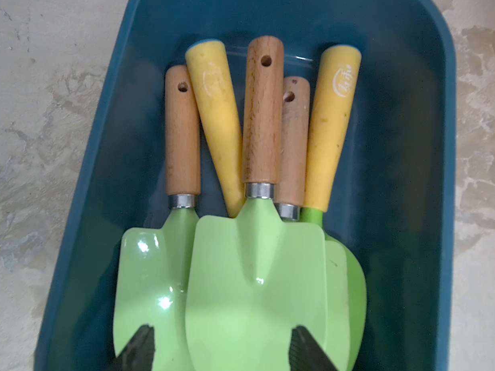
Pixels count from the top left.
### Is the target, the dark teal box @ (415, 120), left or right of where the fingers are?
right

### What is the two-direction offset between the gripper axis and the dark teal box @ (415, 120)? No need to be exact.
right 99mm and up 53mm

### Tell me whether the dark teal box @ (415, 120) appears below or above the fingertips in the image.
above

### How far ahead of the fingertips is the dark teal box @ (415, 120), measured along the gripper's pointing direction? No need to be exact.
~79mm

